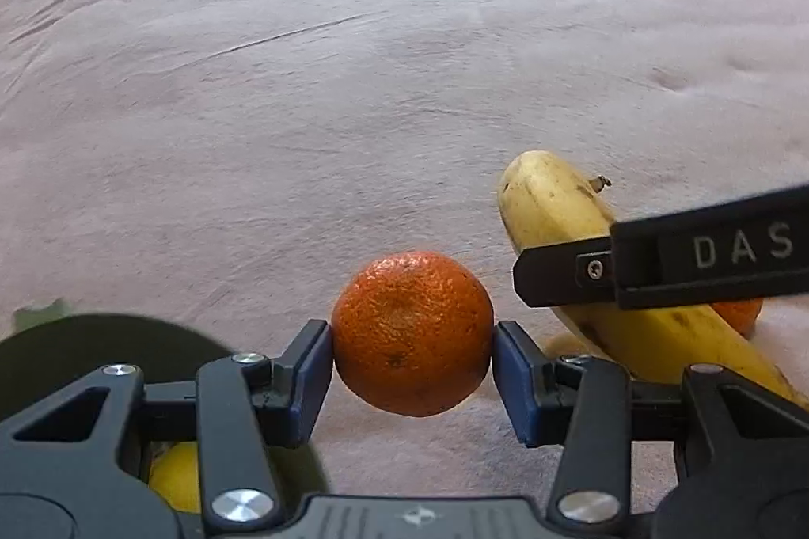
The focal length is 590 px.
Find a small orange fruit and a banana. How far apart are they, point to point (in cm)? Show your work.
Small orange fruit: at (412, 324), depth ≈ 14.6 cm
Banana: at (548, 203), depth ≈ 19.2 cm
Gap across the image ≈ 5.3 cm
Depth gap = 19.2 - 14.6 = 4.6 cm
Straight-line distance = √(gap across the image² + depth gap²) = √(5.3² + 4.6²) = 7.0 cm
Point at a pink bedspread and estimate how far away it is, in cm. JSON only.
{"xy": [188, 106], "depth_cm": 50.7}
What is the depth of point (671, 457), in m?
0.258
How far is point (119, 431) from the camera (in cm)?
7.3
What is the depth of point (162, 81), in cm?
54.5
